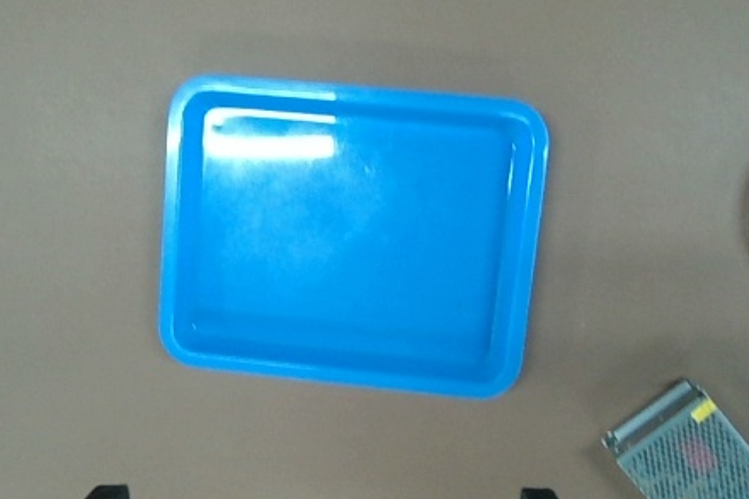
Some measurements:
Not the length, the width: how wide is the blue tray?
approximately 33.3 centimeters
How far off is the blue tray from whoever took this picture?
approximately 61.3 centimeters
